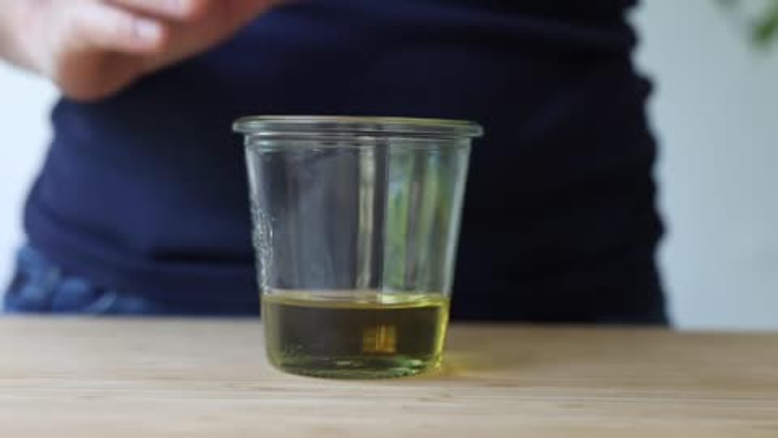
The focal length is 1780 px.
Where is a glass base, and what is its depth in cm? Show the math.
Pixel: (357, 367)
Edges: (271, 362), (438, 365)
Apparent size = √((438 − 271)² + (365 − 362)²) = 167 px
Real size ≈ 7.1 cm
Depth = focal length × real size ÷ apparent size = 1780 × 7.1 ÷ 167 = 75.7 cm
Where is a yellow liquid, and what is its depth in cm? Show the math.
Pixel: (355, 333)
Edges: (265, 331), (444, 333)
Apparent size = √((444 − 265)² + (333 − 331)²) = 179 px
Real size ≈ 7.6 cm
Depth = focal length × real size ÷ apparent size = 1780 × 7.6 ÷ 179 = 75.6 cm
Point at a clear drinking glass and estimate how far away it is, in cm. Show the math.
Pixel: (357, 237)
Edges: (354, 377), (357, 117)
Apparent size = √((357 − 354)² + (377 − 117)²) = 260 px
Real size ≈ 11.0 cm
Depth = focal length × real size ÷ apparent size = 1780 × 11.0 ÷ 260 = 75.3 cm
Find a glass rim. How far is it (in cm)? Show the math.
Pixel: (355, 125)
Edges: (232, 125), (482, 128)
Apparent size = √((482 − 232)² + (128 − 125)²) = 250 px
Real size ≈ 10.5 cm
Depth = focal length × real size ÷ apparent size = 1780 × 10.5 ÷ 250 = 74.8 cm
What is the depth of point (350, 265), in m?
0.758
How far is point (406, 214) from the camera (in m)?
0.764
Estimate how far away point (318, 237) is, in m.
0.759
